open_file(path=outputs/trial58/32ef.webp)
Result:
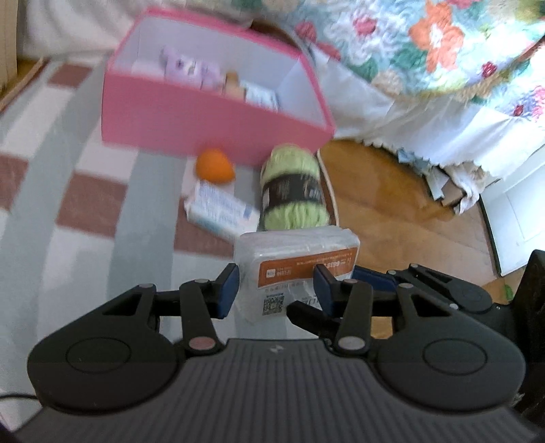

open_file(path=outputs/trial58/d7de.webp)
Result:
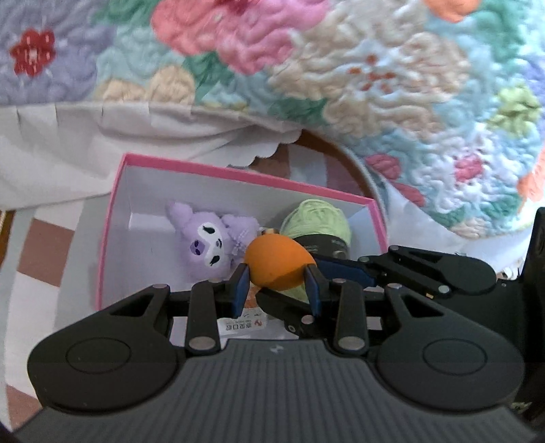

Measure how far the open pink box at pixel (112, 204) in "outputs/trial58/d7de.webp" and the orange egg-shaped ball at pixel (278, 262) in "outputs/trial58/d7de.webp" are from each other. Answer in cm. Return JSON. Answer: {"value_cm": 12.9}
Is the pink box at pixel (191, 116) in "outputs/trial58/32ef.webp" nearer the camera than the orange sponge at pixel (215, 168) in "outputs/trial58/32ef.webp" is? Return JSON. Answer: {"value": true}
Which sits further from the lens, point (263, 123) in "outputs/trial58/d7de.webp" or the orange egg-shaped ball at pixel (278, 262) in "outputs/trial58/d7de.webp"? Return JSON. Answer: {"value": "point (263, 123) in \"outputs/trial58/d7de.webp\""}
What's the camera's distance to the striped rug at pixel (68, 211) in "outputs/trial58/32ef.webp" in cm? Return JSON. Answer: {"value_cm": 19.3}
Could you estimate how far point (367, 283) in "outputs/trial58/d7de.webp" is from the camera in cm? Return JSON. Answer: {"value_cm": 14.9}
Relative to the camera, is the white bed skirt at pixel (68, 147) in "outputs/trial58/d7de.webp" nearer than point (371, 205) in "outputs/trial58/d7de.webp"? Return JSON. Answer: {"value": true}
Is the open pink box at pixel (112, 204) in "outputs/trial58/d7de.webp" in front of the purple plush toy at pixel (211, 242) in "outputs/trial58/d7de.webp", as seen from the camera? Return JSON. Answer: {"value": true}
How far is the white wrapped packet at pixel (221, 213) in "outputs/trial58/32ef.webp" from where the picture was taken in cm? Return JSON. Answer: {"value_cm": 26.9}
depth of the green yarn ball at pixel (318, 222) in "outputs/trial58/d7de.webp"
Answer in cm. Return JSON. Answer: {"value_cm": 24.9}
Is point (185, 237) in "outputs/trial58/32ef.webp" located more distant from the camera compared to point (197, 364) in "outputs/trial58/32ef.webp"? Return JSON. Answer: {"value": true}
